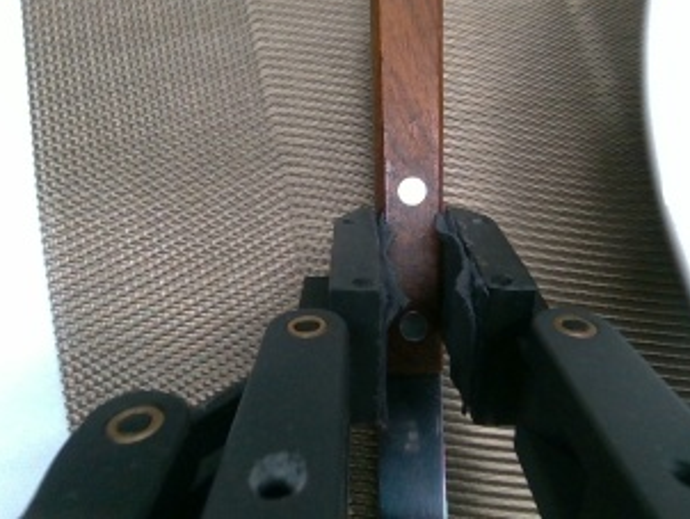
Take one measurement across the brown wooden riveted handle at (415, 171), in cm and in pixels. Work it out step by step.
True size: about 1.2 cm
Edge pixels: (375, 171), (439, 171)
Apparent size = 439 - 375 = 64 px
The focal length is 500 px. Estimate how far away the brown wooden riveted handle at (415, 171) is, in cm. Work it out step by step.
Distance = focal length * true size / apparent size = 500 * 1.2 / 64 = 9.4 cm
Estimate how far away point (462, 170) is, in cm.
12.6
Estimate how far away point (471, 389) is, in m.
0.081
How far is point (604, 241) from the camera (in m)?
0.124
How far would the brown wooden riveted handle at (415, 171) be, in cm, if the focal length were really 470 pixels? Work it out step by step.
Distance = focal length * true size / apparent size = 470 * 1.2 / 64 = 8.8 cm
